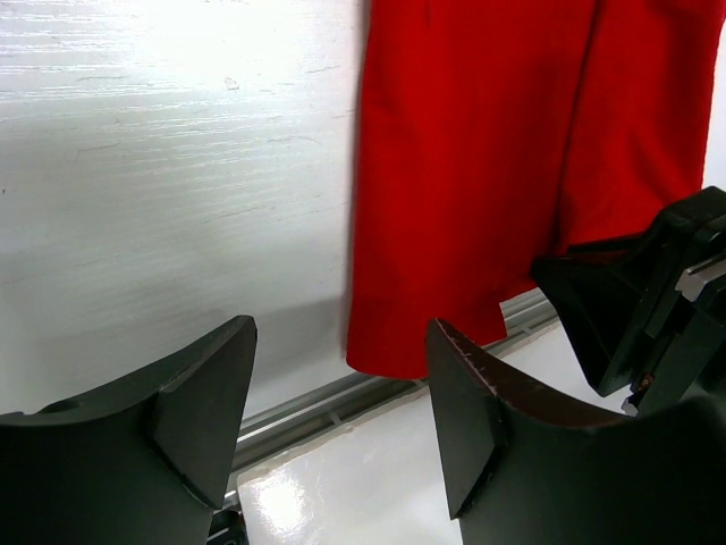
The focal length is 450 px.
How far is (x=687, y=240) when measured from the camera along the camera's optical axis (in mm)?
148

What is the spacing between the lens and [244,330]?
13.6 cm

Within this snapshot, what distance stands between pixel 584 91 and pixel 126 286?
20.8 centimetres

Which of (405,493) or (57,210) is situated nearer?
(57,210)

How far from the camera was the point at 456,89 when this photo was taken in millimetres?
164

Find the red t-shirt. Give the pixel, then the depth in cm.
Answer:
[477,170], 18.8 cm

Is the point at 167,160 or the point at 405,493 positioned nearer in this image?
the point at 167,160

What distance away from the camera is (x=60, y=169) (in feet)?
0.369

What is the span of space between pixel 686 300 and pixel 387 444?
164 millimetres

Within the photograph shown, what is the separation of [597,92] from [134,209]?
0.671 feet

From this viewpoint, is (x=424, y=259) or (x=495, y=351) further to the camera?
(x=495, y=351)

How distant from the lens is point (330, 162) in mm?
153

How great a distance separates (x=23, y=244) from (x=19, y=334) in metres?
0.028

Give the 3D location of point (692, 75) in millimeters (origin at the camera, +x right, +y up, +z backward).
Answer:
(174, 104, -227)

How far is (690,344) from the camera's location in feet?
0.516

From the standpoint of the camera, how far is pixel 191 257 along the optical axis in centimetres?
14.2

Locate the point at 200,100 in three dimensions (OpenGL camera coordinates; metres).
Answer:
(-0.042, 0.049, -0.122)

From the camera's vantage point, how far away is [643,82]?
22.0 centimetres
